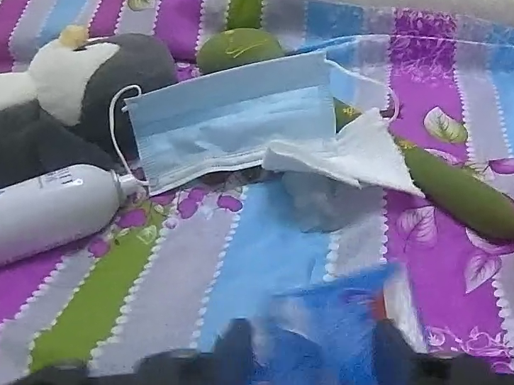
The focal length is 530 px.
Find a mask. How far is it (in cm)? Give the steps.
Position in the image: (206, 124)
Endpoints: (137, 147), (331, 91)
Apparent span = sqrt((331 - 137)^2 + (147 - 91)^2) = 202 px
Physical span: about 17.6 cm
Distance = focal length * physical span / apparent span = 530 * 17.6 / 202 = 46.2 cm
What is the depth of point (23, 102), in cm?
42.3
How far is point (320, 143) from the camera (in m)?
0.451
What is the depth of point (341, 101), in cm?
54.3
